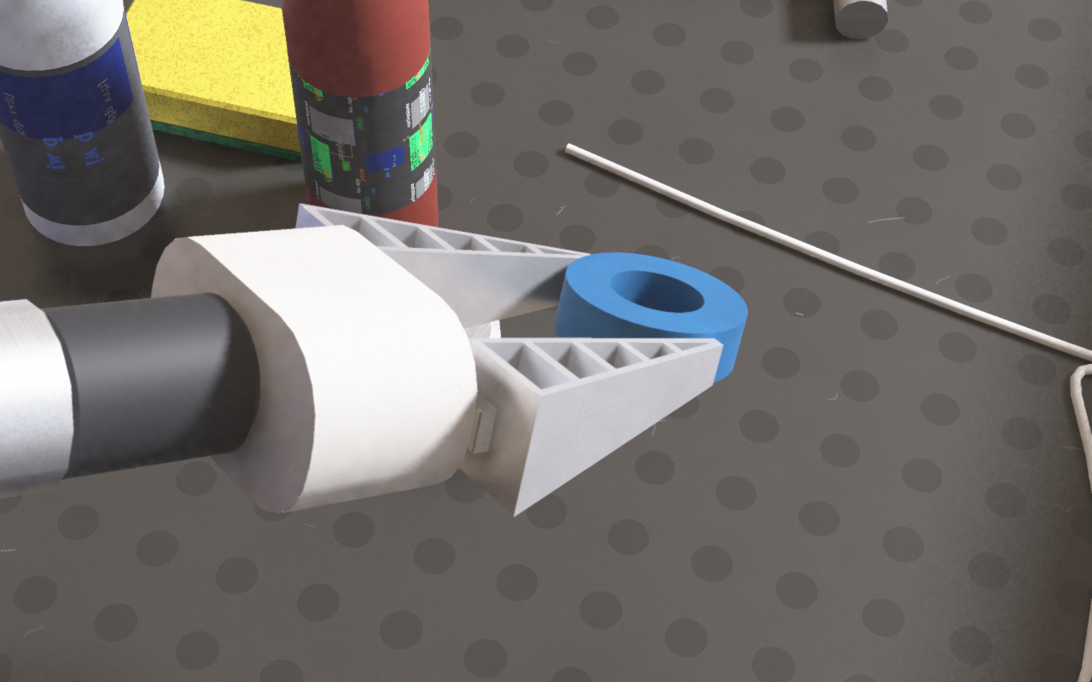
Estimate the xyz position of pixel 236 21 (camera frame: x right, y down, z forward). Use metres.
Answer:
(-0.152, -0.157, 0.889)

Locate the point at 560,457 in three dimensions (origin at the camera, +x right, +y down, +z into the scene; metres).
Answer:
(0.004, 0.033, 0.511)

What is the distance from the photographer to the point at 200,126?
87.2 centimetres

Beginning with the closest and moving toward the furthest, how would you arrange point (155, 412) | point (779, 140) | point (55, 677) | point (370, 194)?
point (155, 412), point (55, 677), point (370, 194), point (779, 140)

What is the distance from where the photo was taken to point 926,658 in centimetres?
72.4

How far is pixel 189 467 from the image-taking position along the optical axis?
2.529ft

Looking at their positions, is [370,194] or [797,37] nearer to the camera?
[370,194]

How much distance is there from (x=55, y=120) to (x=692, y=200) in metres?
0.293

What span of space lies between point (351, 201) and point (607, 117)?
16.1 centimetres

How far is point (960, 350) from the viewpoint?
81.5 cm

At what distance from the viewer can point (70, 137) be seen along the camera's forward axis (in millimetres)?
783

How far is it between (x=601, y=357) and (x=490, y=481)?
5.8cm

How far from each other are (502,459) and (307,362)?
0.218 feet

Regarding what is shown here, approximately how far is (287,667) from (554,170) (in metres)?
0.285

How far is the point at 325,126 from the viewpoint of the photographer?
76.2cm

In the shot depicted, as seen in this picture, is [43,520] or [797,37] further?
[797,37]

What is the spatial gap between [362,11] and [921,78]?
331 mm

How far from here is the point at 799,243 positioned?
0.844 m

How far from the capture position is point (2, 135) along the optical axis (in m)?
0.798

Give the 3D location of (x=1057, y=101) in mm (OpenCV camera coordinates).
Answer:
(256, -120, 908)

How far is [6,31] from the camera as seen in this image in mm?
733

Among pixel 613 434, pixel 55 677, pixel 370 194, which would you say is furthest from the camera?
pixel 370 194
